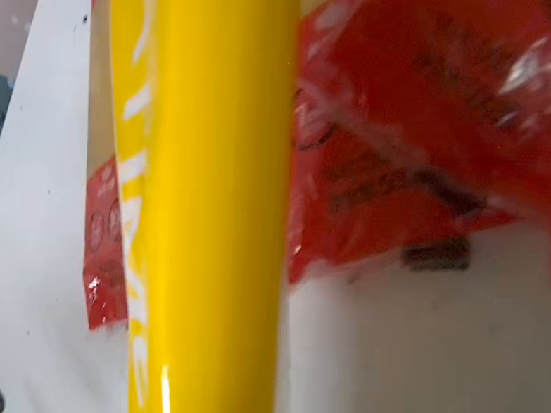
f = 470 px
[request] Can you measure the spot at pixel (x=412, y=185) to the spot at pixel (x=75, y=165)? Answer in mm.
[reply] 258
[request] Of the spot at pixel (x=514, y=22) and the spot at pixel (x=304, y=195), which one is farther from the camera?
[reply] spot at pixel (x=304, y=195)
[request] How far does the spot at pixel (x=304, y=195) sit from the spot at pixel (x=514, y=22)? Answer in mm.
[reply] 66
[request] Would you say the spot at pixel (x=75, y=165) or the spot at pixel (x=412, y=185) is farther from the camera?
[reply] spot at pixel (x=75, y=165)
